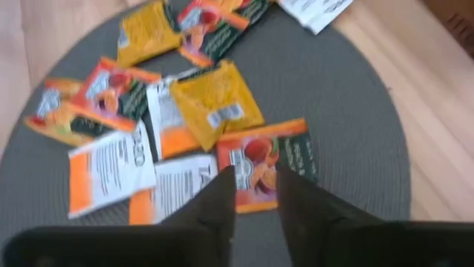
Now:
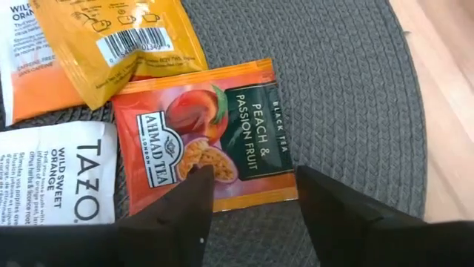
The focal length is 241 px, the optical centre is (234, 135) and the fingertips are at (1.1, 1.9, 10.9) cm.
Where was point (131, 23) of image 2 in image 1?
[222, 104]
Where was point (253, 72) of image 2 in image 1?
[293, 123]
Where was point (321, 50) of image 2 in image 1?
[333, 105]
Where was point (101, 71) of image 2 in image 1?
[210, 131]
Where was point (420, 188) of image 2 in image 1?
[406, 186]
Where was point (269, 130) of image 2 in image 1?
[304, 157]
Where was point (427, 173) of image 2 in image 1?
[412, 177]
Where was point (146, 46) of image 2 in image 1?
[230, 115]
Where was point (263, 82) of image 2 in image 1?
[299, 129]
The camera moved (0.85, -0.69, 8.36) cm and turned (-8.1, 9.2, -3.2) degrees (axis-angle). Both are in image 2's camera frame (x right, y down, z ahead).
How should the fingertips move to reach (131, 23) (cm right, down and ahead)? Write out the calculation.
In image 1: (222, 104)
Lens distortion: small
Without the rotation = (222, 104) rotated by (8.1, -9.2, 3.2) degrees = (184, 66)
Disparity in x = 184 - 131 = 53 px
Pixels from centre = 184 - 234 = -50 px
Depth = (focal length * move right - pixels from centre * move ahead) / disparity = (241 * 0.85 - (-50) * 8.36) / 53 = (204.85 - (-418)) / 53 = 622.85 / 53 = 11.8 cm
Right of the camera = (x - centre x) * depth / focal length = (131 - 234) * 11.8 / 241 = -5.0 cm
Down from the camera = (y - centre y) * depth / focal length = (23 - 135) * 11.8 / 241 = -5.5 cm
From the fingertips = (right, down, depth) - fingertips = (-5.0, -5.5, 11.8) - (1.1, 1.9, 10.9) = (-6.1, -7.4, 0.9) cm
Is that point where the fingertips would close? no
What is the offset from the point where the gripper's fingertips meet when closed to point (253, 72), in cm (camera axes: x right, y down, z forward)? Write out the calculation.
In image 1: (293, 123)
Lens distortion: small
Without the rotation = (293, 123) rotated by (8.1, -9.2, 3.2) degrees = (255, 91)
Disparity in y = 91 - 72 = 19 px
Pixels from centre = 91 - 135 = -44 px
Depth = (focal length * move down - pixels from centre * move ahead) / disparity = (241 * (-0.69) - (-44) * 8.36) / 19 = (-166.29 - (-367.84)) / 19 = 201.55 / 19 = 10.6 cm
Right of the camera = (x - centre x) * depth / focal length = (253 - 234) * 10.6 / 241 = 0.8 cm
Down from the camera = (y - centre y) * depth / focal length = (72 - 135) * 10.6 / 241 = -2.8 cm
From the fingertips = (right, down, depth) - fingertips = (0.8, -2.8, 10.6) - (1.1, 1.9, 10.9) = (-0.3, -4.7, -0.3) cm
Is that point where the fingertips would close? no
